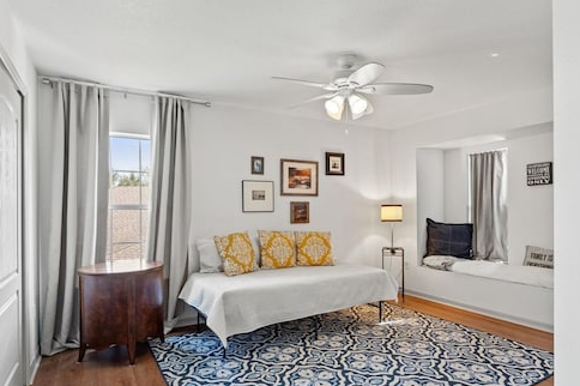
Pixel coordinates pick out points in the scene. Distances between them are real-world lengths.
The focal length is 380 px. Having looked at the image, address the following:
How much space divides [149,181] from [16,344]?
1.99 meters

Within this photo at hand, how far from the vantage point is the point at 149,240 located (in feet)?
13.0

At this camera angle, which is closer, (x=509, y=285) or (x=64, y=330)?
(x=64, y=330)

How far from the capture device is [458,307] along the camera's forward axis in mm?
4720

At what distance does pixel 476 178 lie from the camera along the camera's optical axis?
5.44 meters

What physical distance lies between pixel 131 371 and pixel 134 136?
2.35 metres

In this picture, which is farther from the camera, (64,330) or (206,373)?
(64,330)

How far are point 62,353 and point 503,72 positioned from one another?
4.73 metres

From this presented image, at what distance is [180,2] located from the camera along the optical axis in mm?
2374

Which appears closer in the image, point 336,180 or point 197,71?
point 197,71

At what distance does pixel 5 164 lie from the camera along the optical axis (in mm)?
2336

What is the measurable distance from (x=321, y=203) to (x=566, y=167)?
4591mm

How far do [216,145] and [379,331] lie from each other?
108 inches

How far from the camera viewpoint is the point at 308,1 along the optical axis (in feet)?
7.64

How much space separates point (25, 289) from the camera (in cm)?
281

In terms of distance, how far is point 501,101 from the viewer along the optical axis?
4.30 metres

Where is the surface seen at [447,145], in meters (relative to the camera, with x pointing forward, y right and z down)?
(5.26, 2.19, -0.65)

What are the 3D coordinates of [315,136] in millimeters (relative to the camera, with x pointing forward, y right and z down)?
(5217, 358, -763)

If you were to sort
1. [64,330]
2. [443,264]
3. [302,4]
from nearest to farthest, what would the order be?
[302,4], [64,330], [443,264]

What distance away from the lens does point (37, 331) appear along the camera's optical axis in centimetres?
336

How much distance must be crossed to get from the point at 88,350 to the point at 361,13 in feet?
12.0

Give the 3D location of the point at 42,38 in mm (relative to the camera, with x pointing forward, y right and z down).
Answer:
(2877, -1784, -1106)

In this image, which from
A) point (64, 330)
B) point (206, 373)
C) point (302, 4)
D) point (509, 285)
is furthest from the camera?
point (509, 285)
